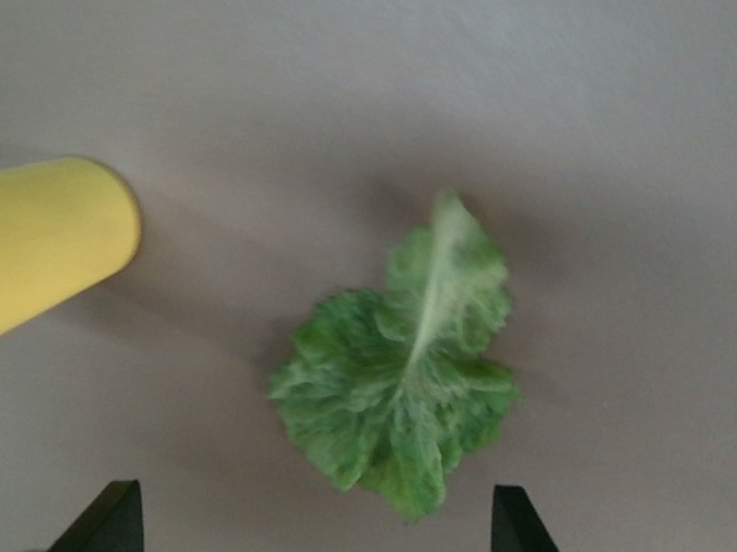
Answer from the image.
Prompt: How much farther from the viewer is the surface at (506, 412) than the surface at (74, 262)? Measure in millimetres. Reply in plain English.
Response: About 48 millimetres further away.

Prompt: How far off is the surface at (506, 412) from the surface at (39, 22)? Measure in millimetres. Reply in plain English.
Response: My estimate is 300 millimetres.

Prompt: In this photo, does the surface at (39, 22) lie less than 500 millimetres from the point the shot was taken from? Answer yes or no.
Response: yes

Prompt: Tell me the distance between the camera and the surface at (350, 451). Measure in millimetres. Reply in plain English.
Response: Roughly 316 millimetres from the viewpoint.

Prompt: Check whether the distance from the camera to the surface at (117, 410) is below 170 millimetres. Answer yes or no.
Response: no

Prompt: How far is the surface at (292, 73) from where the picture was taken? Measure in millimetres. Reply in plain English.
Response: Close to 273 millimetres.

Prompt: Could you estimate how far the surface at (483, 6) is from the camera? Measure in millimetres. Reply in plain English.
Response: It's 253 millimetres away.

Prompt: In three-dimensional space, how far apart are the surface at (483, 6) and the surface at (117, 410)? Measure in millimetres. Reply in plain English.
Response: 289 millimetres or so.

